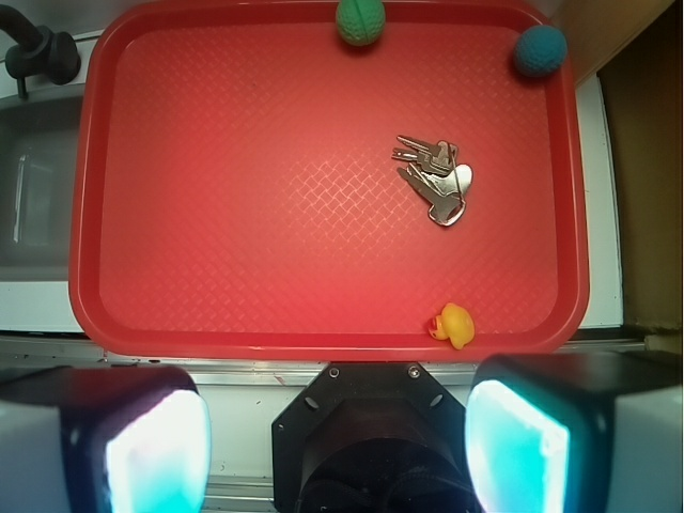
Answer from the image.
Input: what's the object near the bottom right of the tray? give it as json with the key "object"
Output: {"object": "small yellow rubber duck"}
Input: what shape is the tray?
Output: it's a rectangle with rounded corners.
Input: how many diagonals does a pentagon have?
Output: five diagonals
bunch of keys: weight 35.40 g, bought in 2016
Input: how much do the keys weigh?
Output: 35.40 g
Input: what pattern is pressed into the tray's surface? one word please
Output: crosshatch
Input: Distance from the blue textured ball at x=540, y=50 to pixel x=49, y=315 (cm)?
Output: approx. 44.3 centimetres
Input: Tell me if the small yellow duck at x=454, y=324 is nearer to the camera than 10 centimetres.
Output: no
